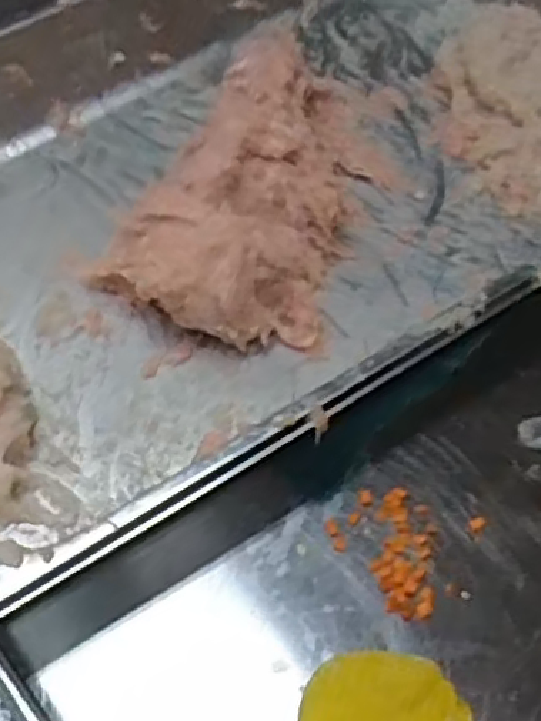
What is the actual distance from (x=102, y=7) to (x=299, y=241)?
0.196 m

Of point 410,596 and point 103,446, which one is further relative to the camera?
point 103,446

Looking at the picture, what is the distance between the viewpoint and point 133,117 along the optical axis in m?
0.630

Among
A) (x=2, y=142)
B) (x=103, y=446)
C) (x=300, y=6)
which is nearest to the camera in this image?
(x=103, y=446)

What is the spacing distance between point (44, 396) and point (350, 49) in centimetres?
34.0

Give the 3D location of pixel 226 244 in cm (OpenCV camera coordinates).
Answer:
(-2.4, -5.9, 49.3)

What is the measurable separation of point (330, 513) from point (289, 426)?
0.074 m

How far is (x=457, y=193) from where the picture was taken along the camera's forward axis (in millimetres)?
595

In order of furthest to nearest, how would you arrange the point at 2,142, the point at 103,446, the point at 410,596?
the point at 2,142
the point at 103,446
the point at 410,596

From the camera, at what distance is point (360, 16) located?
27.32 inches

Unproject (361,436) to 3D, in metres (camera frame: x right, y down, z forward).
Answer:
(0.051, 0.044, 0.497)

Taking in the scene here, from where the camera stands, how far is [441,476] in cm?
48.9

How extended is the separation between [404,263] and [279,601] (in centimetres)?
22.7

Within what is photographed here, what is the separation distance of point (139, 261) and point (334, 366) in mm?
124

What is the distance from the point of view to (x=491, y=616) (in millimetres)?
441

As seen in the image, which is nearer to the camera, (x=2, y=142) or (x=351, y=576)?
(x=351, y=576)

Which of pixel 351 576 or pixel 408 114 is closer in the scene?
pixel 351 576

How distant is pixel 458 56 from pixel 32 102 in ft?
0.924

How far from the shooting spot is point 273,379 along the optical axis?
0.516m

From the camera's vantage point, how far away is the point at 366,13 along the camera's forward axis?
2.286ft

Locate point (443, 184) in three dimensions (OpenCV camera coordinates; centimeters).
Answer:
(11.0, -10.8, 59.9)

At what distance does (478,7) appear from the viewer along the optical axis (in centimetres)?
66.4

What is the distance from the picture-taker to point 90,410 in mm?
501
